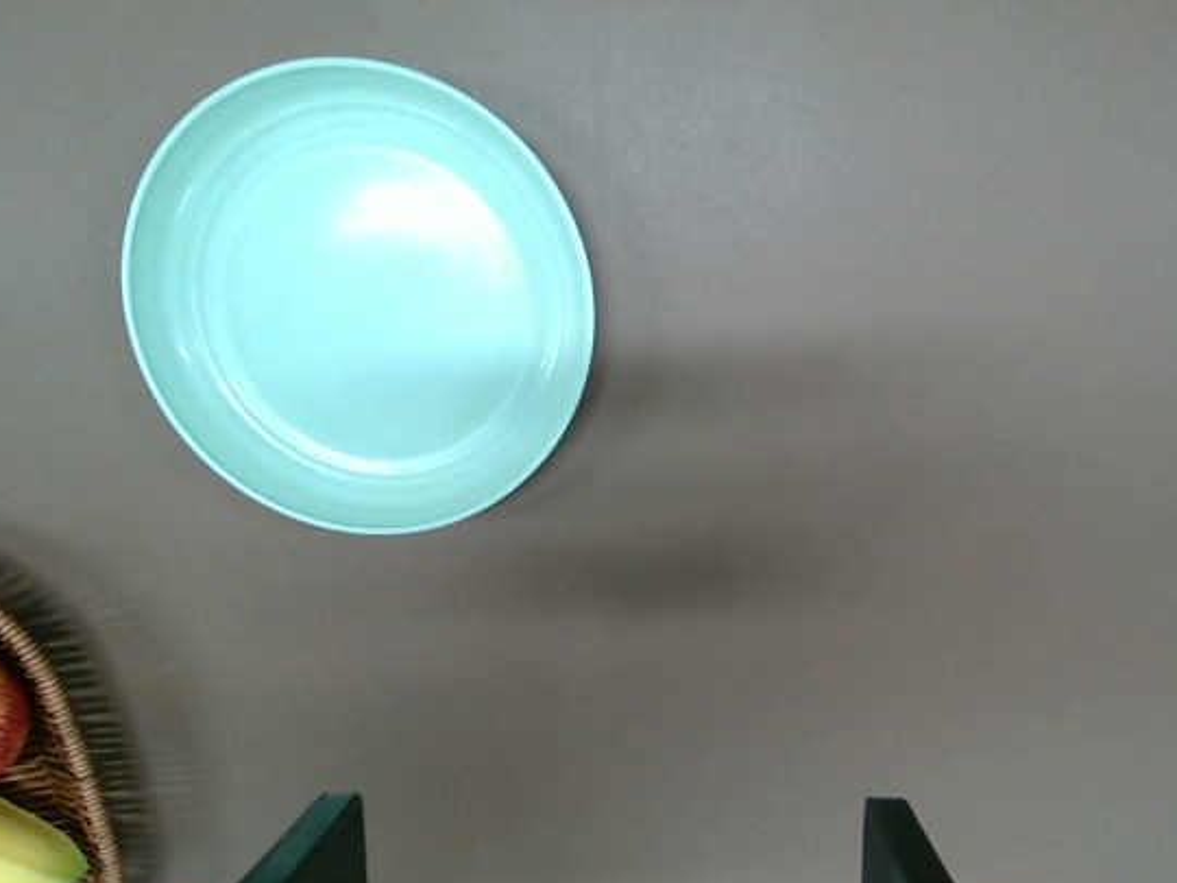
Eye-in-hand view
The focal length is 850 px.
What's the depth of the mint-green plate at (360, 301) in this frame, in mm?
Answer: Looks like 371 mm.
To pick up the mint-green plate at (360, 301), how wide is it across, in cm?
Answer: Approximately 19.9 cm.
